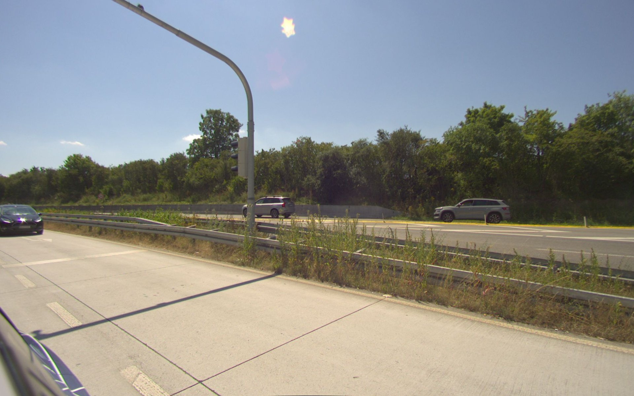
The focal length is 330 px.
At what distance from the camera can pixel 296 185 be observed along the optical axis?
34.0 meters

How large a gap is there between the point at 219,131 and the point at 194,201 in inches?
470

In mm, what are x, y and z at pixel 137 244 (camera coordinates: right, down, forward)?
(-6306, 1680, 11892)

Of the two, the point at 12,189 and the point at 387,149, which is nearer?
the point at 387,149

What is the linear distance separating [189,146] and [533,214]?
132ft

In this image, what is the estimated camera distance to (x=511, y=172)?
27359 mm

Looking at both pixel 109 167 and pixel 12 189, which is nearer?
pixel 109 167

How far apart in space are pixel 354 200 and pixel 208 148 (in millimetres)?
25123

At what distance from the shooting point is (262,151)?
36967mm

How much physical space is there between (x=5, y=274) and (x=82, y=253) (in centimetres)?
308

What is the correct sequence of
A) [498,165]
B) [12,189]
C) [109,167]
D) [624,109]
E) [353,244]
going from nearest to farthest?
[353,244] → [498,165] → [624,109] → [109,167] → [12,189]

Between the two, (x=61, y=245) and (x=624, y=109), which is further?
(x=624, y=109)

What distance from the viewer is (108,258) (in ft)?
29.9

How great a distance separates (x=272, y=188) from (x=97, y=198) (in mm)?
33104

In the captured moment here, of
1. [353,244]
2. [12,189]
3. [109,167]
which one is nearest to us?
[353,244]

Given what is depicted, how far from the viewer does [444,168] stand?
2866 centimetres

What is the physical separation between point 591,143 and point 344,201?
2129 centimetres

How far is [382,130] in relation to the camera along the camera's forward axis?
2934 centimetres

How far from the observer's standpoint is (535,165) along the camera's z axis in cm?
2813

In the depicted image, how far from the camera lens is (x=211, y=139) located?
47079 mm

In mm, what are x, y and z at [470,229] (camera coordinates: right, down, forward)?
(7541, 1490, 15678)

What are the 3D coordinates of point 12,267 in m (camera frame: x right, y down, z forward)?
(-7.49, 1.71, 8.23)

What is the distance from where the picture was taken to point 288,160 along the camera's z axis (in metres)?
35.0
